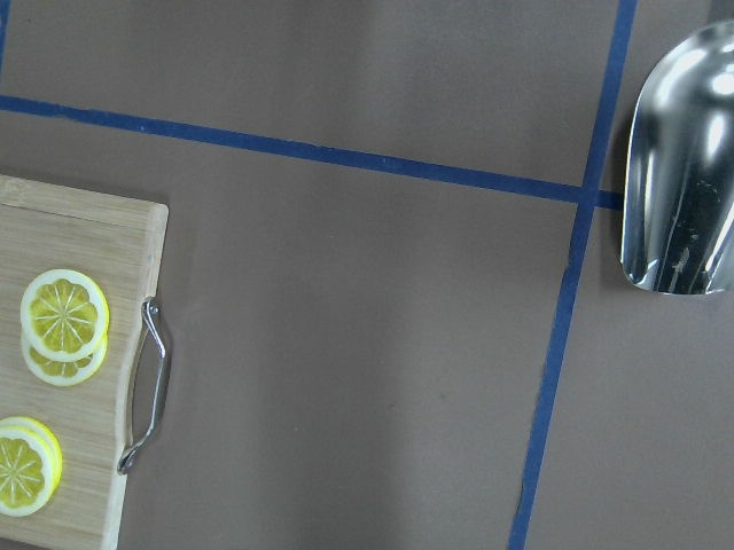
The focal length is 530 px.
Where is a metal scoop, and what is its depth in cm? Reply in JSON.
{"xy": [679, 195], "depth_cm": 28.6}
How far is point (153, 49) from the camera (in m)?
0.341
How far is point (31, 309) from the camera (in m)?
0.332
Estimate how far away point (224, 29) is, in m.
0.335
